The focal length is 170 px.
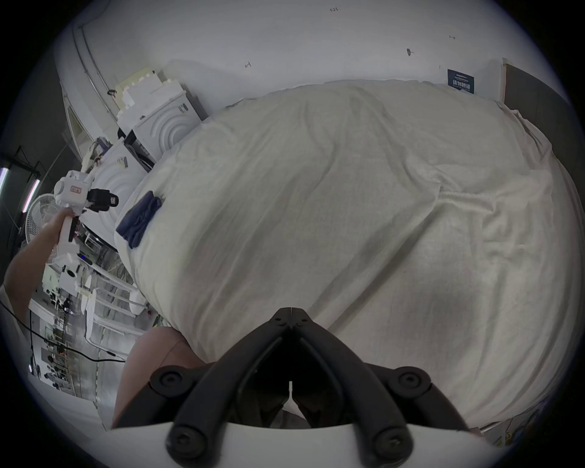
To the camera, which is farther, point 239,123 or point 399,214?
point 239,123

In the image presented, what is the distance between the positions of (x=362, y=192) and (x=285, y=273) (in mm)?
138

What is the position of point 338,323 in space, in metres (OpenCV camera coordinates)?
(0.041, 0.080, 0.138)

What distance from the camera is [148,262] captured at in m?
0.287

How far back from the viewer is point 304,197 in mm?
231

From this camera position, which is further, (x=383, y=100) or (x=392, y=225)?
(x=383, y=100)

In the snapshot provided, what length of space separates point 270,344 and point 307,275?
4.25 inches

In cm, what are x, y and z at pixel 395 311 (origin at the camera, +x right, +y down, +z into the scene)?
(8.9, 6.7, 12.4)

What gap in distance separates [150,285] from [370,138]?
498 mm

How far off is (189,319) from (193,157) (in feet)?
1.833

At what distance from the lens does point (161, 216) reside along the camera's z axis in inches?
14.36

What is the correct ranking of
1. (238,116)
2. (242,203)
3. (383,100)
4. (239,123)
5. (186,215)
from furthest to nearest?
1. (238,116)
2. (239,123)
3. (383,100)
4. (186,215)
5. (242,203)

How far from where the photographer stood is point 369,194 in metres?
0.200

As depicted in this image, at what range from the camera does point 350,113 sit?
33.5 cm

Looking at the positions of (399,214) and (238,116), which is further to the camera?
(238,116)

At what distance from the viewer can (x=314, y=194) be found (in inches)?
8.97

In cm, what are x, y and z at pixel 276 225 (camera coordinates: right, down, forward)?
(-2.1, -1.1, 21.9)

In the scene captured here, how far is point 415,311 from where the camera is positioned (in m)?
0.116

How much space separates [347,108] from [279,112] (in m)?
0.236

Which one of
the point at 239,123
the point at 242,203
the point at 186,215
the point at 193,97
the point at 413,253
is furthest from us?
the point at 193,97

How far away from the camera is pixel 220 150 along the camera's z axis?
440 millimetres

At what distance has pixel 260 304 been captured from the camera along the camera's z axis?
17.3 cm

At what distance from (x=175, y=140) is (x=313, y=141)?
4.231ft
